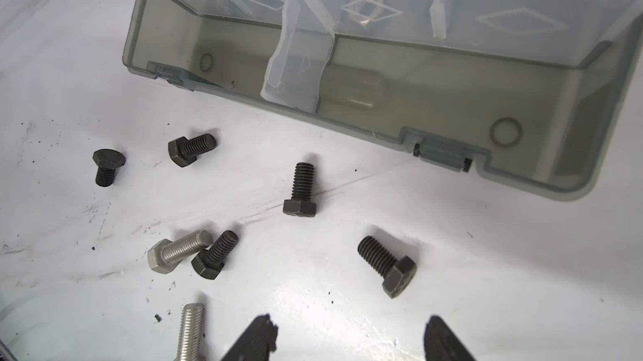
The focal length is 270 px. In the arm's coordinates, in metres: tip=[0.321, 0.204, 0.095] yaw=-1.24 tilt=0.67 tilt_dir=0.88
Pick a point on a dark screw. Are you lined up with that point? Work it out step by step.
Dark screw: at (397, 272)
Going straight down, the gripper lands at: (385, 282)
Offset right in the picture ≈ 0.007 m
Offset up in the picture ≈ 0.005 m
Picture right, in the arm's axes = (cos(yaw), sin(yaw)) = (cos(-1.24), sin(-1.24)) = (0.325, -0.946)
Picture up, in the arm's axes = (-sin(yaw), cos(yaw)) = (0.946, 0.325)
Move = offset right * picture right + offset up * picture up = 0.007 * (0.325, -0.946) + 0.005 * (0.946, 0.325) = (0.007, -0.005) m
New position = tip + move = (0.321, 0.204) + (0.007, -0.005) = (0.328, 0.199) m
Length of the move = sqrt(0.007^2 + (-0.005)^2) = 0.009 m
Lined up (within 0.02 m)? 0.009 < 0.02, so yes
